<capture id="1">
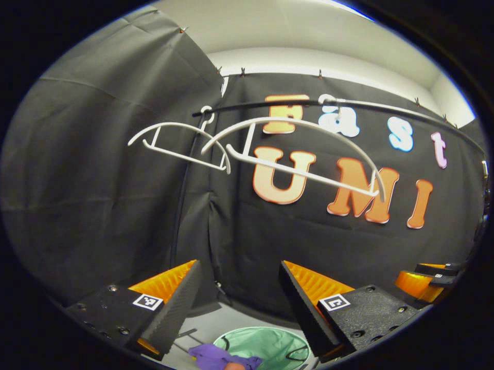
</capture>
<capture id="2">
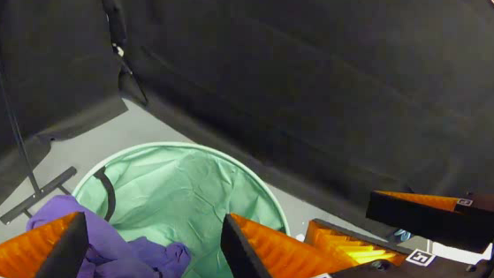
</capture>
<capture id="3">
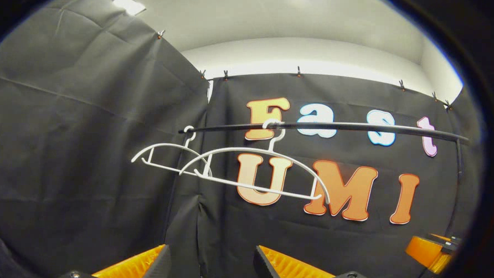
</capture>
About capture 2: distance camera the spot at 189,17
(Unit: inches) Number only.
28.6

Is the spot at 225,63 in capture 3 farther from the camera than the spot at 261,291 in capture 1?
yep

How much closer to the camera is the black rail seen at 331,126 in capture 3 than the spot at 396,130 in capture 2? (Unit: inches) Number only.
17.5

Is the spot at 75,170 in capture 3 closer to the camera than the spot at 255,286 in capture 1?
yep

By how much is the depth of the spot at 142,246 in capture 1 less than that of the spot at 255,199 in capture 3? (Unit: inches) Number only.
15.3

